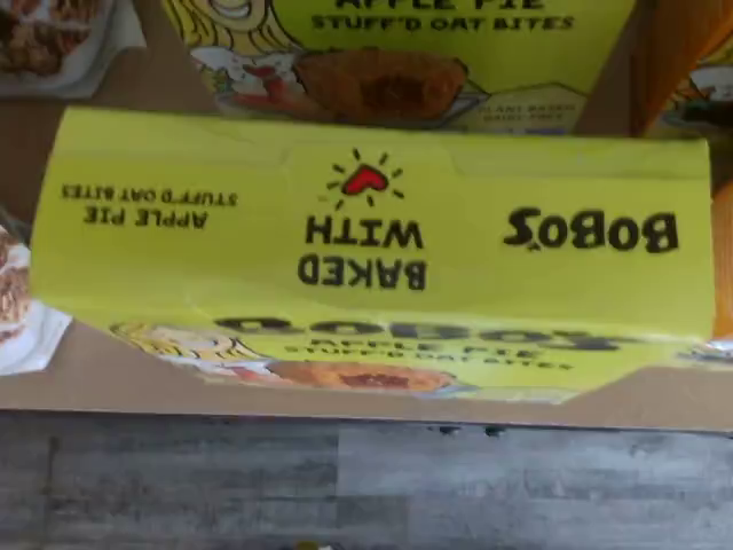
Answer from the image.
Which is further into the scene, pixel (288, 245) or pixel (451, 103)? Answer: pixel (451, 103)
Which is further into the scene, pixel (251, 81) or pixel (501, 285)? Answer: pixel (251, 81)
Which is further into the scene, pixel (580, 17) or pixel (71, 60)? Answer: pixel (71, 60)
